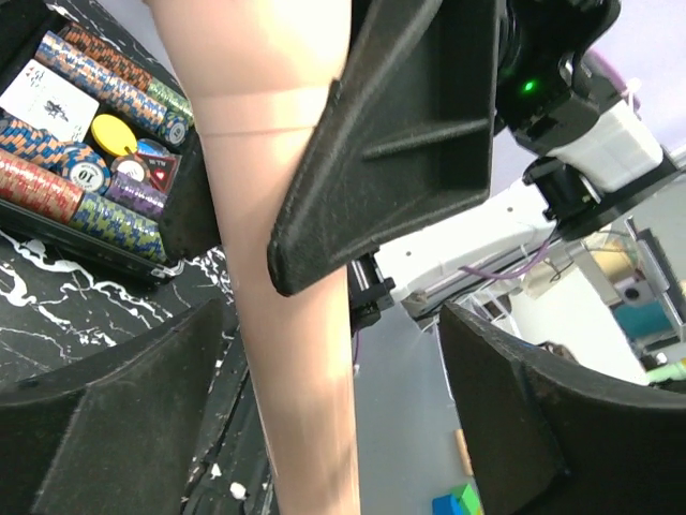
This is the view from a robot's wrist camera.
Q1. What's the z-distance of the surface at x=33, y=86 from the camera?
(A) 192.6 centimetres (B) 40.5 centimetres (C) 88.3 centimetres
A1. B

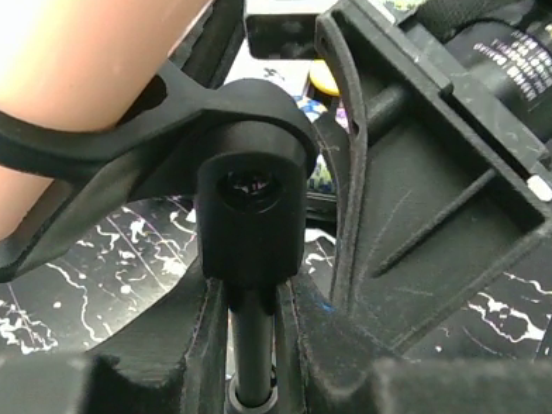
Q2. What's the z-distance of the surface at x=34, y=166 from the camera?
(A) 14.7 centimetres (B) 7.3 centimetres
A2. B

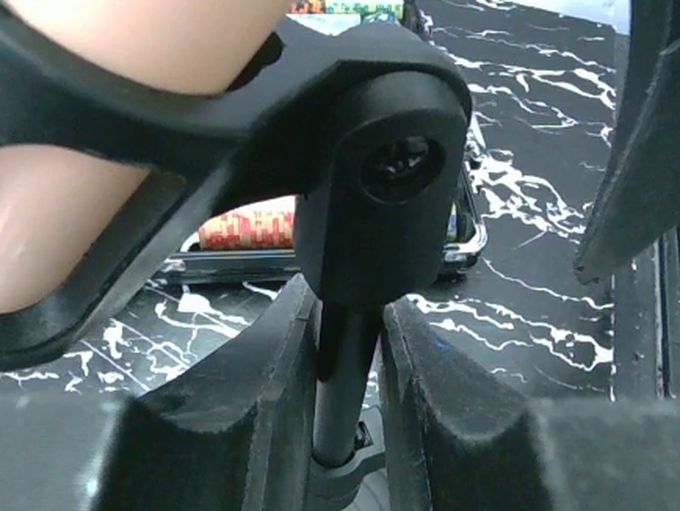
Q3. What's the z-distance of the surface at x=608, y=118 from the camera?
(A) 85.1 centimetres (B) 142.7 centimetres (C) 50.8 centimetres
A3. C

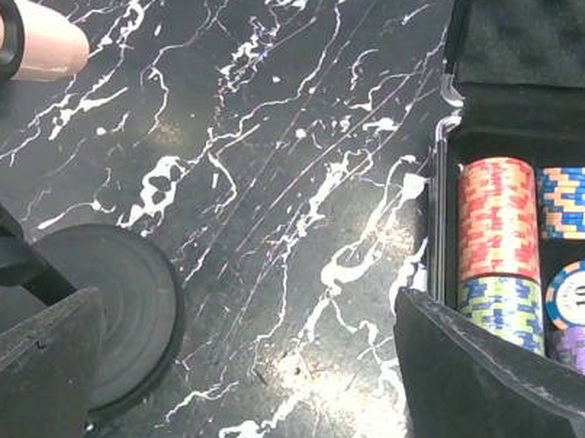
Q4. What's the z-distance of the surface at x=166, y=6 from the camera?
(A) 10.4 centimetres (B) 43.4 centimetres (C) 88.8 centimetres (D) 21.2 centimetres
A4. B

